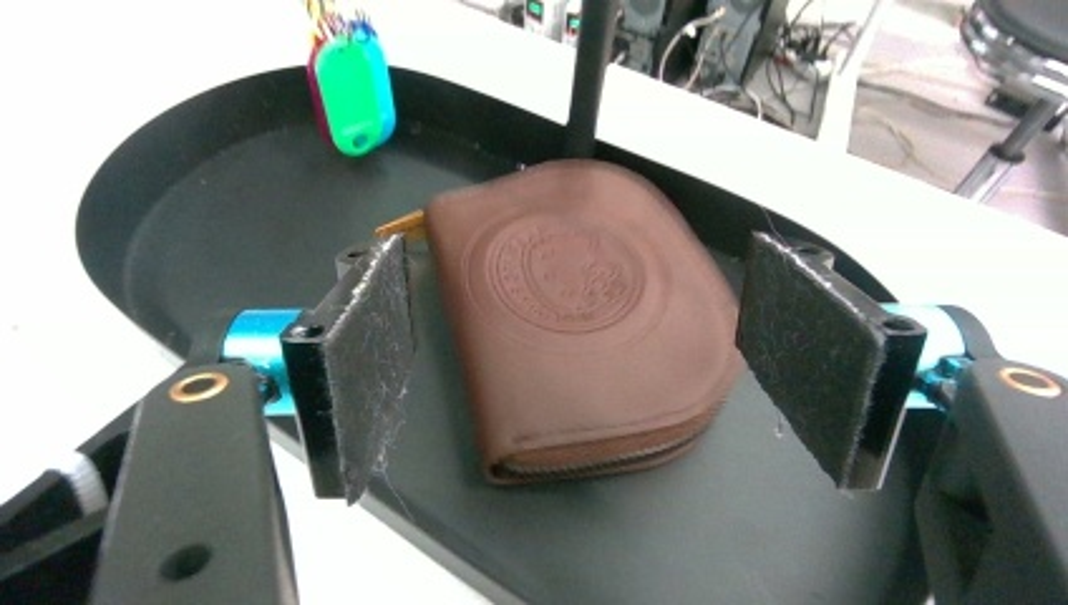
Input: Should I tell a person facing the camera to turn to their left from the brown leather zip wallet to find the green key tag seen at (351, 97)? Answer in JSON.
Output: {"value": "no"}
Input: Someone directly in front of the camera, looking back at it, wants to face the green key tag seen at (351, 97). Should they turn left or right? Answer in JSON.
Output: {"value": "right"}
